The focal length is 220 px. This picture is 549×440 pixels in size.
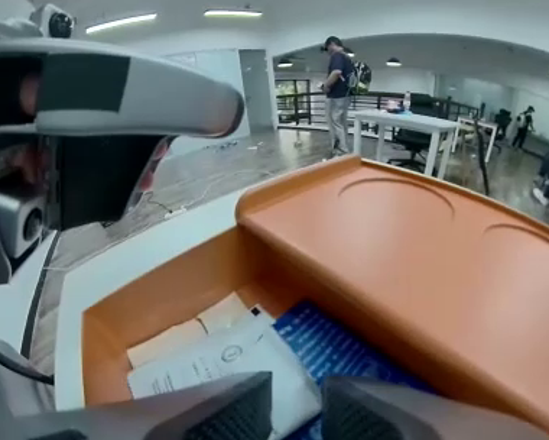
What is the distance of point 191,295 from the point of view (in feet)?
0.465

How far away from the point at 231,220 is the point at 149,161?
0.179 metres

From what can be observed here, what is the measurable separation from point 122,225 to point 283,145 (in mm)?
3176

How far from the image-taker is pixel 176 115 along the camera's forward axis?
0.269 ft

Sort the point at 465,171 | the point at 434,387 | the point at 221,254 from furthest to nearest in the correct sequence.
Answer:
1. the point at 465,171
2. the point at 221,254
3. the point at 434,387

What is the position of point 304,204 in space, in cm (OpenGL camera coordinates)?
(2.0, 1.0, -14.7)

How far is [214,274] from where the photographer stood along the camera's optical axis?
0.148 meters

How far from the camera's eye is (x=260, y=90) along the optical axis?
5656 mm

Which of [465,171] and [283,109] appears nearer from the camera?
[465,171]

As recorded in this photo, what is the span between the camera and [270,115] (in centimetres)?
598.5

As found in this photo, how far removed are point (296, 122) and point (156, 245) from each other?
6320 millimetres

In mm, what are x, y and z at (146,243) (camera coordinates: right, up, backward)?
(-171, -26, -273)

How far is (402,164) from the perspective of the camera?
99.84 inches

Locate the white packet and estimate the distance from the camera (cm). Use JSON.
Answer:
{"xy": [213, 361], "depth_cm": 11.3}

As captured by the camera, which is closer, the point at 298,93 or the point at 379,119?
the point at 379,119

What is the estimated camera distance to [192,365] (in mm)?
111

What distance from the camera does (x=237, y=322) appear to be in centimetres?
13.8

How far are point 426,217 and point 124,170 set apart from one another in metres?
0.176
